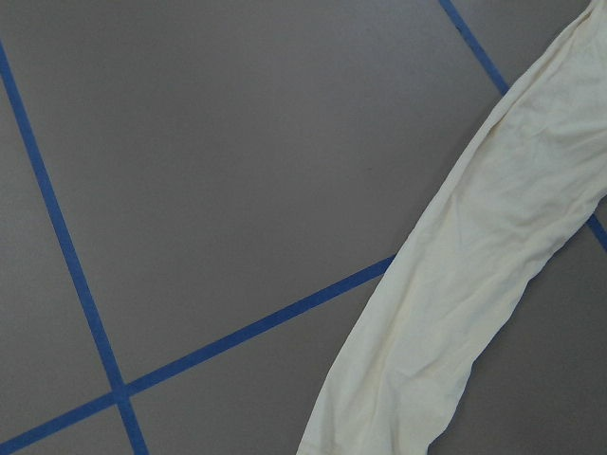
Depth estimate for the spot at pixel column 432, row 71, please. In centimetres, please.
It's 39.9 cm away.

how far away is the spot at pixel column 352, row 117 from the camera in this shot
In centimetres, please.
39.0 cm, roughly.

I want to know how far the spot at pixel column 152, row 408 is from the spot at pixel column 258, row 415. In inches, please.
I get 3.2 in.

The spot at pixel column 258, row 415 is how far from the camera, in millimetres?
334 mm or so.

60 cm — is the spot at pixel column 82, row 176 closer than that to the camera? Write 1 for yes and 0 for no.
1

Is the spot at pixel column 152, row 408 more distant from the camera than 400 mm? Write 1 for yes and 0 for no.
0

